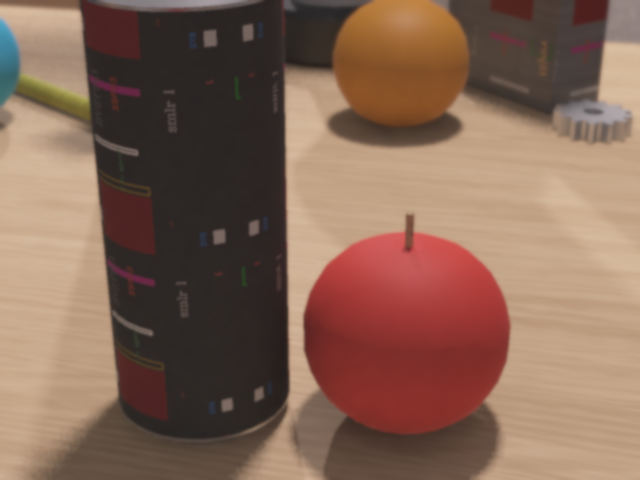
Say which is nearer to the lens: the gear at pixel (592, 121) or the spot at pixel (233, 253).

the spot at pixel (233, 253)

Find the real distance, not the image one, between the spot at pixel (287, 369) and the gear at pixel (592, 121). Give it in inches.

roughly 11.2 inches

How far is the spot at pixel (344, 327) from where the picture was taken? Give it in inches.

I'd say 11.4 inches.

Tell me the distance between the camera and the spot at pixel (535, 403). Give it in inches.

The camera is 13.0 inches from the spot at pixel (535, 403).

Depth estimate for the spot at pixel (287, 369), please. Give it in inches.

12.6 inches or so.

How far into the scene is the spot at pixel (13, 161), counting from the camera? Give it in inches.

Roughly 20.4 inches from the viewpoint.

Are the camera and the spot at pixel (280, 242) separated by more than 20 inches?

no

What is the direct line distance between the spot at pixel (233, 253) and the spot at pixel (344, 327)? Give it in inches.

Just about 1.5 inches.

